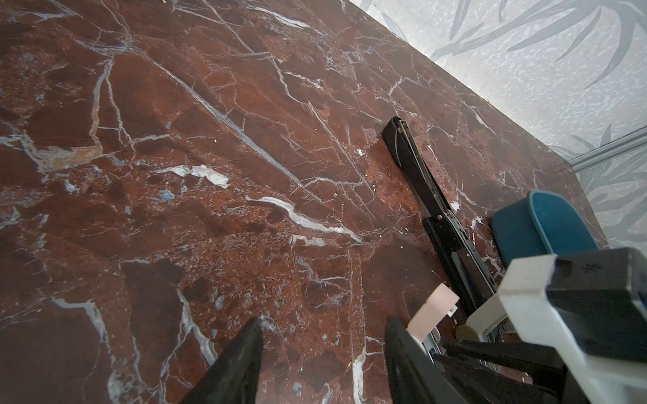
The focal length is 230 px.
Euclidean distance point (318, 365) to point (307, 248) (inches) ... 3
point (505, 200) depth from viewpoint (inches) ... 17
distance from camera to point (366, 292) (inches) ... 9
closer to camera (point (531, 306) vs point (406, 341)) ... point (406, 341)
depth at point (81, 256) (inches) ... 6
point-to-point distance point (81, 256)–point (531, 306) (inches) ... 10
